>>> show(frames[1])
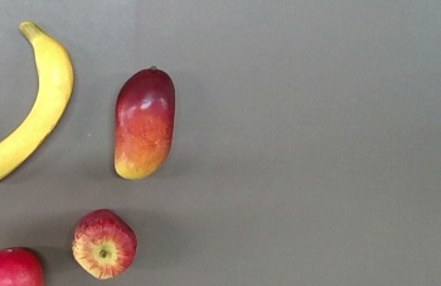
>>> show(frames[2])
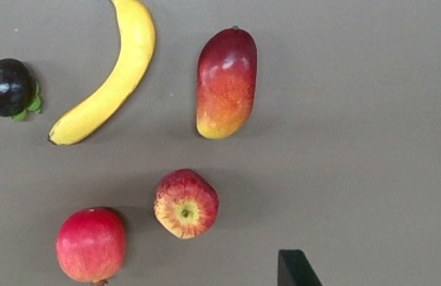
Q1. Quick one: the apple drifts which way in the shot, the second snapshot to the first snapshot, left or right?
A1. left

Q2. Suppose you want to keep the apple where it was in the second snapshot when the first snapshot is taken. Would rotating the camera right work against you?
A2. yes

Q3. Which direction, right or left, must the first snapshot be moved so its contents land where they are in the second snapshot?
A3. right

